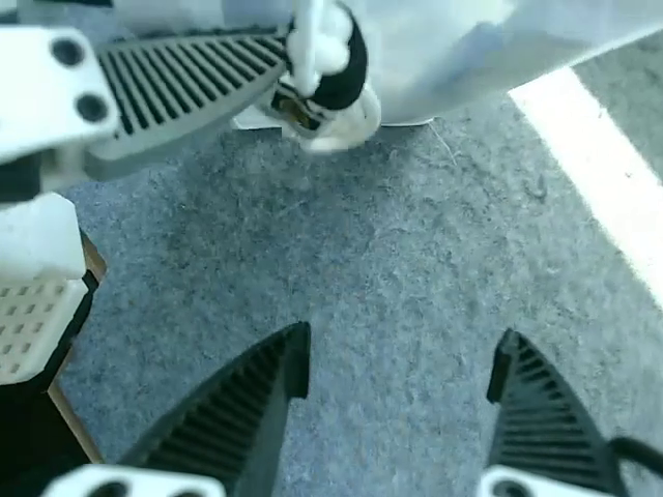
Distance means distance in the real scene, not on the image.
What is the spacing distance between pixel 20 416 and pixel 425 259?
0.754 ft

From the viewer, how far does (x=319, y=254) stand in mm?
268

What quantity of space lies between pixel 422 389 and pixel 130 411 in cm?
15.6

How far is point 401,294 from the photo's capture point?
0.270 meters

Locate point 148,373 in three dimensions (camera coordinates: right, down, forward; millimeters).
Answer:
(-104, 66, 248)

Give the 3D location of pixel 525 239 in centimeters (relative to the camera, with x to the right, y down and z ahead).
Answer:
(11.0, -0.6, 28.3)

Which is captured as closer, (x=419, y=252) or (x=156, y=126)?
(x=156, y=126)

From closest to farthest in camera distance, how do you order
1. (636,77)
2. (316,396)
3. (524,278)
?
(316,396) → (524,278) → (636,77)

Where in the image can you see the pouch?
[456, 42]

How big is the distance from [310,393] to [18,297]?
0.158m

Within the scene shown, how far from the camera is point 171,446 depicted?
82mm

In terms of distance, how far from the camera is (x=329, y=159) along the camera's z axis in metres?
0.278

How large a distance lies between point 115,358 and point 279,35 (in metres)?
0.202

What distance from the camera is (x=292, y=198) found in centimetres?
27.2

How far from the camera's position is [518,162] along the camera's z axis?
0.291 metres

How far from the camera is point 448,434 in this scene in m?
0.260

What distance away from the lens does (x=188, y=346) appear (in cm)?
25.3

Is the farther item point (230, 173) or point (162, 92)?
point (230, 173)
